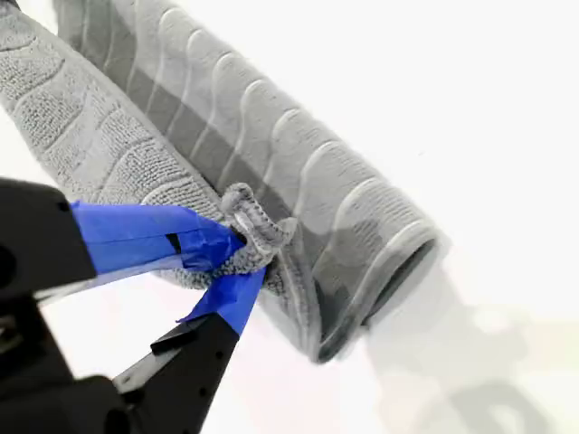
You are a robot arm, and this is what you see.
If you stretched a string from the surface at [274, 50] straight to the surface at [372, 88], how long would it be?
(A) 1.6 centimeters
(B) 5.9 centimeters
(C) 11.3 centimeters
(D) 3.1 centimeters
(B) 5.9 centimeters
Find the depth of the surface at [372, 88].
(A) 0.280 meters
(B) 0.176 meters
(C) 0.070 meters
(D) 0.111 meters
(B) 0.176 meters
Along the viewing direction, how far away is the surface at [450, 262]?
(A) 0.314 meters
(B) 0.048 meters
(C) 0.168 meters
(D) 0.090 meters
(C) 0.168 meters
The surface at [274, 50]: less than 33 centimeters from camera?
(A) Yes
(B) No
(A) Yes
